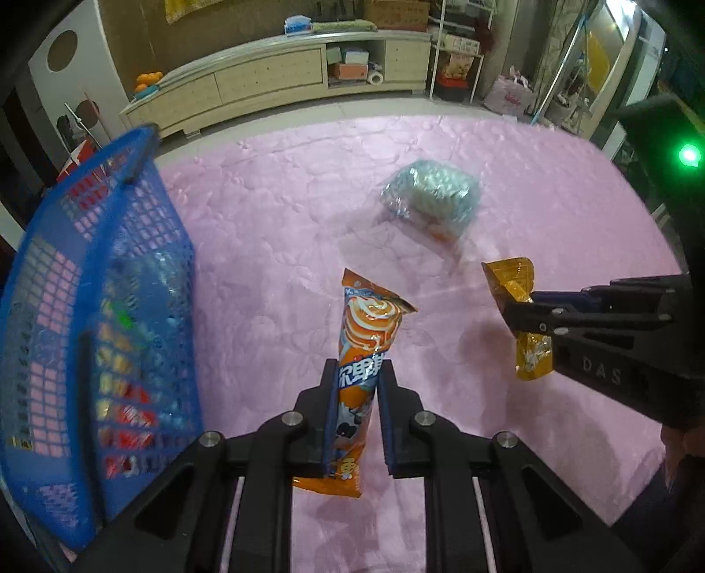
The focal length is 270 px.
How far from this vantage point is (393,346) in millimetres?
179

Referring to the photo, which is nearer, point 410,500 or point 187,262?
point 410,500

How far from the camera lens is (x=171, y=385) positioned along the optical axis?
127 mm

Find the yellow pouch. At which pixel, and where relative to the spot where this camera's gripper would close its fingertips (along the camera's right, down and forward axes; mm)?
(513, 278), offset (101, -46, 21)

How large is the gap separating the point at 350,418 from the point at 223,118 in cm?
154.8

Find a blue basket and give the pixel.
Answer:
[101, 308]

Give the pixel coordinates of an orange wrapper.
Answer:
[367,352]

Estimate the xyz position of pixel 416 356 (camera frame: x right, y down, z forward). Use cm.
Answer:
(4.0, 4.1, 17.5)

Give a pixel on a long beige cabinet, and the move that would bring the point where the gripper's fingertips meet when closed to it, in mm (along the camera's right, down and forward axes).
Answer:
(264, 83), offset (-459, -1092, 847)

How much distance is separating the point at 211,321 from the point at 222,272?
0.144 ft

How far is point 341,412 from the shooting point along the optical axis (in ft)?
0.34

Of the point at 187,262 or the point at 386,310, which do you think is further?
the point at 187,262

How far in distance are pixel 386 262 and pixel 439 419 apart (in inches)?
5.82

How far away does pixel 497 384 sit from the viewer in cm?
16.5

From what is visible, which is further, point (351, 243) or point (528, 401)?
point (351, 243)

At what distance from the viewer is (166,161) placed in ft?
3.31

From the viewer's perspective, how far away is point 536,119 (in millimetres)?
1139

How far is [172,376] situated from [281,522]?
5.22 inches

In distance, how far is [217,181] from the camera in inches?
10.25

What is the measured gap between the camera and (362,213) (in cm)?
23.2

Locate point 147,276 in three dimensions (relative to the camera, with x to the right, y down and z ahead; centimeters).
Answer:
(-11.8, -1.1, 11.9)
